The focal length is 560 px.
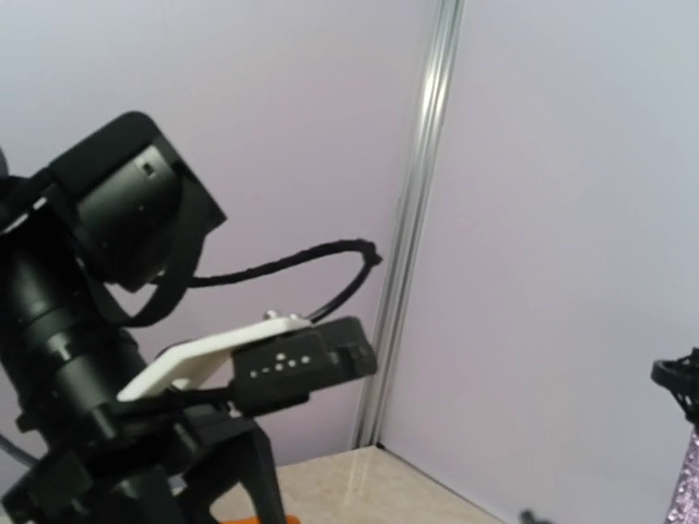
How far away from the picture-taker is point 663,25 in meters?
0.58

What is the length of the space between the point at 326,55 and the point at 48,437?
0.61 m

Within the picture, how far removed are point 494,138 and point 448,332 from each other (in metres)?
0.28

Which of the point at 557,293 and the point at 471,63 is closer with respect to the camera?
the point at 557,293

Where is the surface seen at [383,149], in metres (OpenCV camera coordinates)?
(0.058, -0.165, 0.801)

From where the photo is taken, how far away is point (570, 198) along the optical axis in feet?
2.19

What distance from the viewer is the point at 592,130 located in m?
0.65

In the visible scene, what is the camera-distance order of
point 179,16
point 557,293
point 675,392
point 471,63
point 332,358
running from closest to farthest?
point 332,358 < point 675,392 < point 179,16 < point 557,293 < point 471,63

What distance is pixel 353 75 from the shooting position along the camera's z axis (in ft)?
2.41

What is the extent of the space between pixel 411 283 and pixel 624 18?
478mm

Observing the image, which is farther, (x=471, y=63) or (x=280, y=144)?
(x=471, y=63)

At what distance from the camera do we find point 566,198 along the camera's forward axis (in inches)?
26.39

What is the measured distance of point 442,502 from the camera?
0.70m

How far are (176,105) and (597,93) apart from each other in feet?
1.66

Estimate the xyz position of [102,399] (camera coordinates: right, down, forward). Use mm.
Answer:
(-94, 53, 204)

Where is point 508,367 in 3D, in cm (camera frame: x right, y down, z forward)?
(21.8, 13.9, 71.5)

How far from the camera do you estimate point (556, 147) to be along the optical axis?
0.68m

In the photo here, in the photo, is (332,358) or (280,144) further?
(280,144)

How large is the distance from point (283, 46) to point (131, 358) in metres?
0.52

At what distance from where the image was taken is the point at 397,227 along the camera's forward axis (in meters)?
0.85

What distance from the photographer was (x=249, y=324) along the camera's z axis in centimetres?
70.2

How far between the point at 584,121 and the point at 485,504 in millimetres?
526

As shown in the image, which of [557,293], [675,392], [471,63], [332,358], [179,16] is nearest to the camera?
[332,358]
